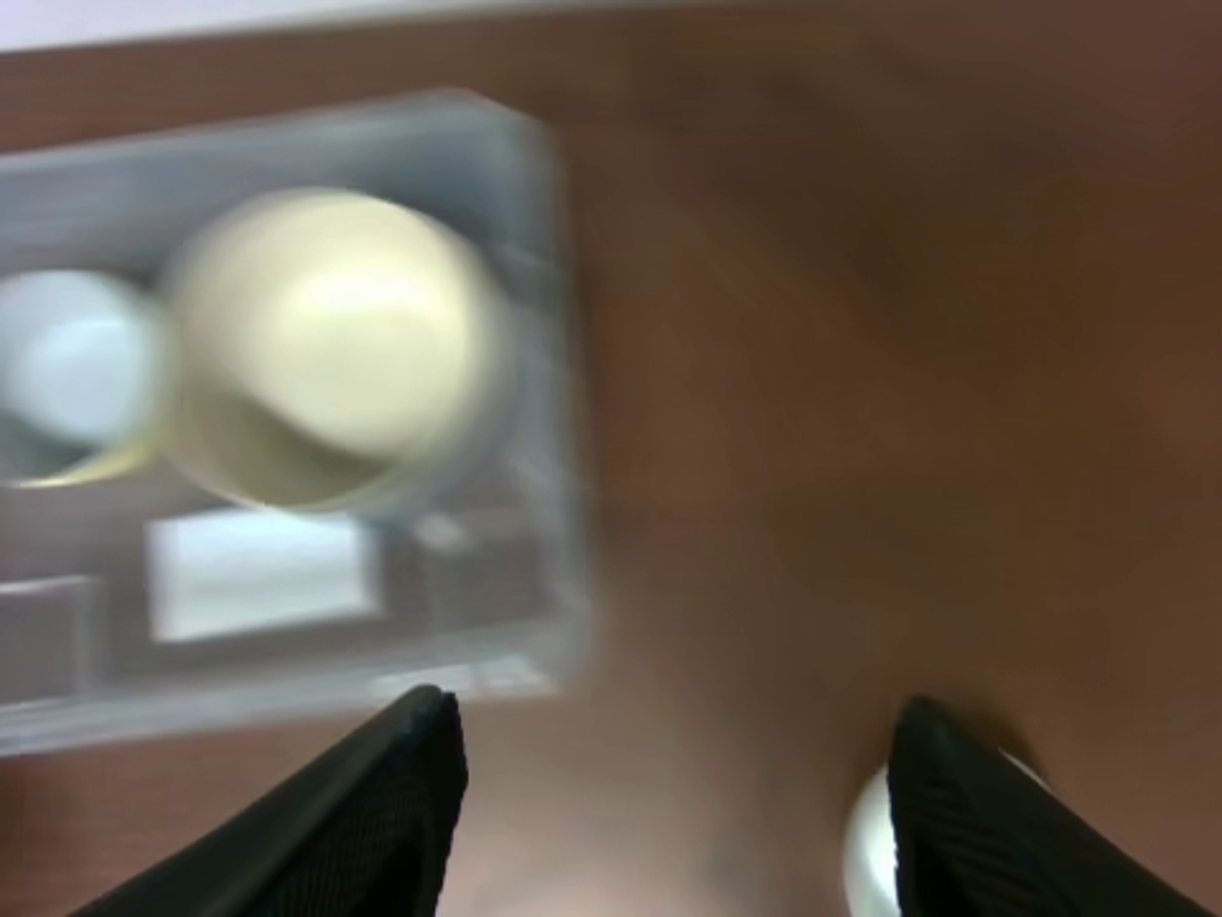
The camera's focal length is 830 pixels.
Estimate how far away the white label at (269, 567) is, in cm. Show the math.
Actual span ≈ 13.2 cm
Edge pixels: (150, 582), (372, 555)
Span in pixels = √((372 − 150)² + (582 − 555)²) = 224 px
Depth = focal length × actual span ÷ span in pixels = 830 × 13.2 ÷ 224 = 48.9 cm
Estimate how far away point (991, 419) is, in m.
0.504
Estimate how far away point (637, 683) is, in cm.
47.5
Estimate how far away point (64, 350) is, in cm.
47.6
